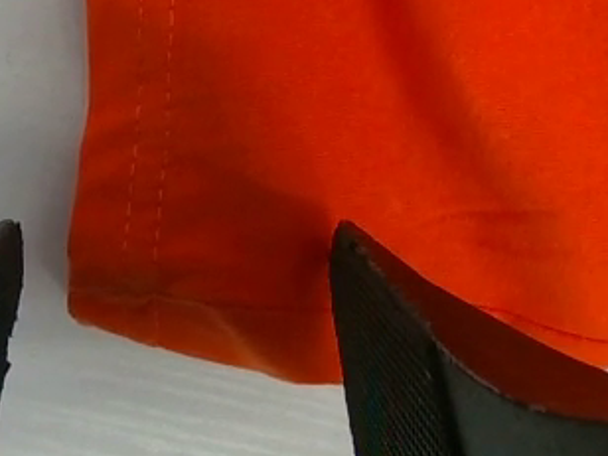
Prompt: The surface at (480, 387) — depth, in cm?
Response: around 8.2 centimetres

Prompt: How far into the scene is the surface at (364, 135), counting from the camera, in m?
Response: around 0.158 metres

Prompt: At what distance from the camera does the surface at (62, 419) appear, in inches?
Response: around 6.8 inches

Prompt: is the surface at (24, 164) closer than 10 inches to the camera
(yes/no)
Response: yes

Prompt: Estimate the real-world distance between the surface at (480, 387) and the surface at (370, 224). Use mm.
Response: around 86 millimetres

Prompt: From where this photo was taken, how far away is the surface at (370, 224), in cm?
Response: around 16.7 centimetres

